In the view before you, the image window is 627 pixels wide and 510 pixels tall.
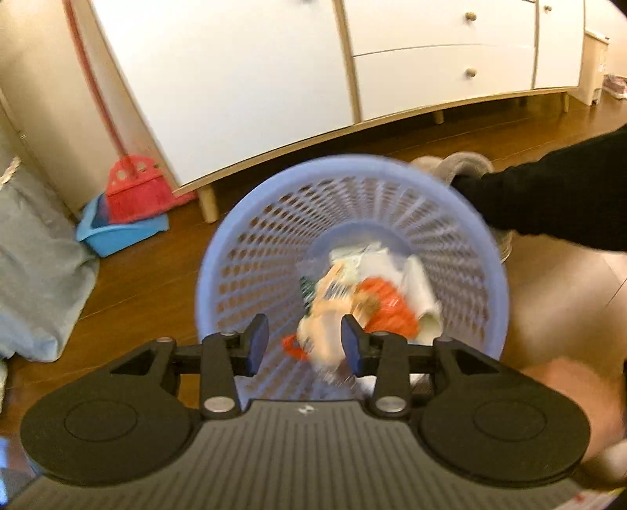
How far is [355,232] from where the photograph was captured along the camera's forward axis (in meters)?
0.355

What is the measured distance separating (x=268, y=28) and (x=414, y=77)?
0.316 metres

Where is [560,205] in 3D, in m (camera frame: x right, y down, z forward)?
(0.280, -0.053, 0.238)

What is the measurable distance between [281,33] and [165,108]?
23.2cm

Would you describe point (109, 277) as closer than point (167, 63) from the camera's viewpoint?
No

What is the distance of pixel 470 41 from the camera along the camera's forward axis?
1.536 feet

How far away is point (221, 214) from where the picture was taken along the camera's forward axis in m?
0.656

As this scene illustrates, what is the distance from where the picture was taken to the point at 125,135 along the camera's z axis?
1.945 ft

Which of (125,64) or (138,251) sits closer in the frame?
(125,64)

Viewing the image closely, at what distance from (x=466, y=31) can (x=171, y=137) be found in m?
0.661

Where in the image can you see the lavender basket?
(251,251)

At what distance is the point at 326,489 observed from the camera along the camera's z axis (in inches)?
1.49

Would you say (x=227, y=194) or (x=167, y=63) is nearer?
(x=167, y=63)

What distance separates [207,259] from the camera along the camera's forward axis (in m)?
0.237

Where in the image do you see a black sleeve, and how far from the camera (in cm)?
(549, 196), 25.1 cm

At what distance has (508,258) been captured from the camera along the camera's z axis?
0.426m

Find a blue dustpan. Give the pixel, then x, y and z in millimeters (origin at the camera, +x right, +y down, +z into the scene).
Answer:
(118, 232), at (-473, -52, 614)

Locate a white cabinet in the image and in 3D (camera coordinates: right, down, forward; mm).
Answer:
(274,79), at (-62, -301, 445)

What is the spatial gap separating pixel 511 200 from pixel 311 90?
1.254 ft

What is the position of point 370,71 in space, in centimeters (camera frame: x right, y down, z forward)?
(11.5, -34.8, 48.3)

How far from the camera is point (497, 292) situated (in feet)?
0.623
